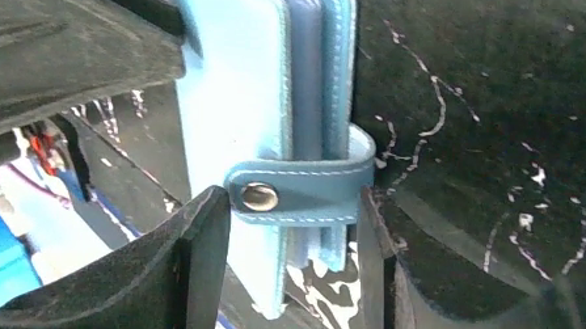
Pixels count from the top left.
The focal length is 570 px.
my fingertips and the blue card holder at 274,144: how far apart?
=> 1.6 centimeters.
